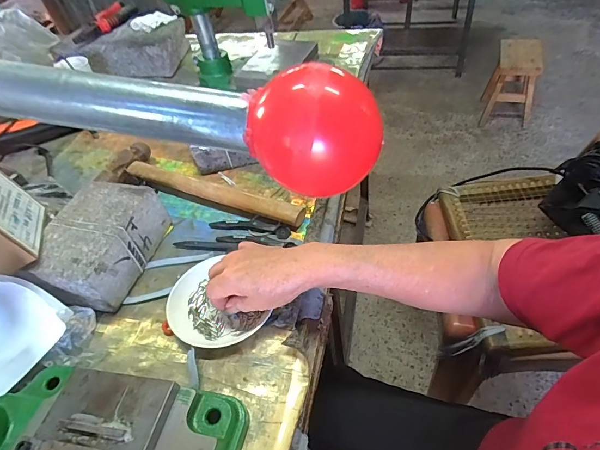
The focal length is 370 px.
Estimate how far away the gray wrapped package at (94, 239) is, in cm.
44.7
